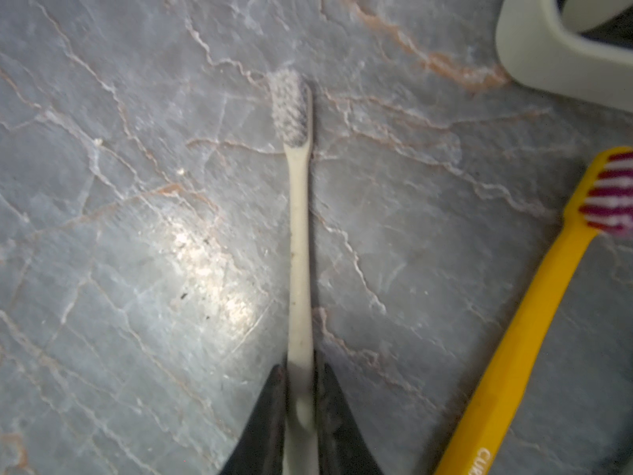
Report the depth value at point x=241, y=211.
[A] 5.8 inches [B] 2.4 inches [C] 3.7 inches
C
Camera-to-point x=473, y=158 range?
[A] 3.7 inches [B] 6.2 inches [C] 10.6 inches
A
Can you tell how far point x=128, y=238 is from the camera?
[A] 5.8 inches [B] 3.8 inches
B
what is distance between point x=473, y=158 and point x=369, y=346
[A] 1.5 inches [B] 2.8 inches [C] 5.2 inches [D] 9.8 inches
B
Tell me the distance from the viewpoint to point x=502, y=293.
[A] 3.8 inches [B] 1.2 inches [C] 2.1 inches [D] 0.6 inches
A
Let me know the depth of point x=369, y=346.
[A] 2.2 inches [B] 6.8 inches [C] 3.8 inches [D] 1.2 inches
C
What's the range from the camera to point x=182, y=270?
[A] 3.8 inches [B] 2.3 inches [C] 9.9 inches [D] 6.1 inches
A
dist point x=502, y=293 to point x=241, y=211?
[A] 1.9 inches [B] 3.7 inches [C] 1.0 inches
B
